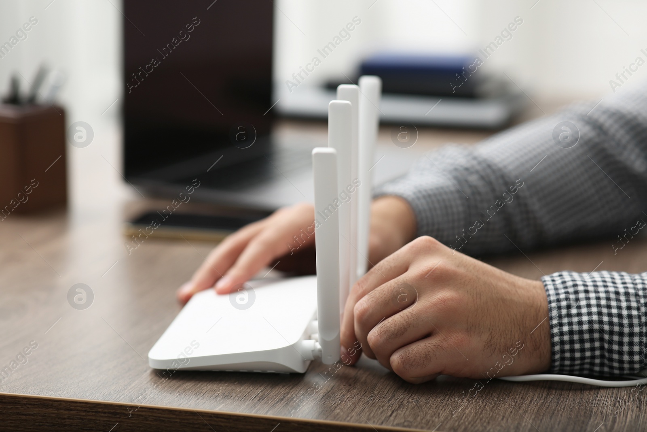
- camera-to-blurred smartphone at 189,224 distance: 36.6 inches
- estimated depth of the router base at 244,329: 26.3 inches
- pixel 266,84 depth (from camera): 48.5 inches
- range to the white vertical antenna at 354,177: 26.2 inches
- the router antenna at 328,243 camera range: 24.0 inches
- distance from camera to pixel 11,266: 32.7 inches
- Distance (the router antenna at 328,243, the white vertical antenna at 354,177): 2.9 inches
